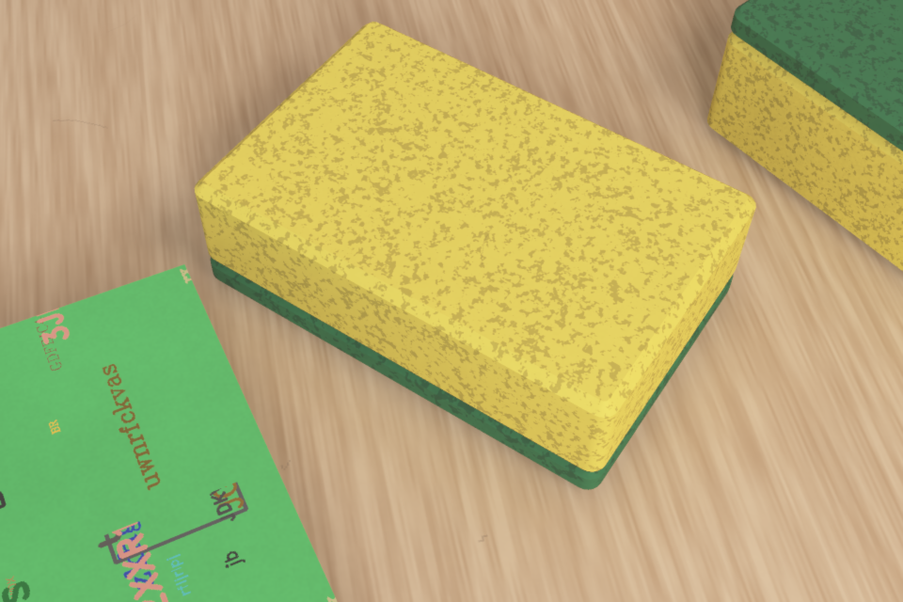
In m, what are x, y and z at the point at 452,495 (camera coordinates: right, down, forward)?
(0.000, 0.036, 0.232)

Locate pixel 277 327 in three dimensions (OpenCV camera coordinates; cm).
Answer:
(-3.6, 0.5, 25.4)

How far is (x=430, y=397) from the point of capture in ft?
0.79

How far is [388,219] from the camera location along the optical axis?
9.19 inches

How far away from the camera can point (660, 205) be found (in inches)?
9.32

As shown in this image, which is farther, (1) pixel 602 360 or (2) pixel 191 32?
(2) pixel 191 32

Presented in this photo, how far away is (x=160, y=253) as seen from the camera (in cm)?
26.5

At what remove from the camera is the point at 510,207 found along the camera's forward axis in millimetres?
236

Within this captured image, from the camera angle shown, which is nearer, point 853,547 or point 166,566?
point 166,566

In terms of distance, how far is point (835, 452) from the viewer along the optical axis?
0.24 meters

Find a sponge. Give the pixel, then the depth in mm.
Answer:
(476, 245), 230 mm

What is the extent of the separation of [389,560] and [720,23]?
0.547 feet

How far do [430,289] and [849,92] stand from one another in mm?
96

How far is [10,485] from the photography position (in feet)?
0.68

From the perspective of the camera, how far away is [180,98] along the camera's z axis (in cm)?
29.3

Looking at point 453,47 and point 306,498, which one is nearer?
point 306,498

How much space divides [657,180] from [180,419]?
0.332ft
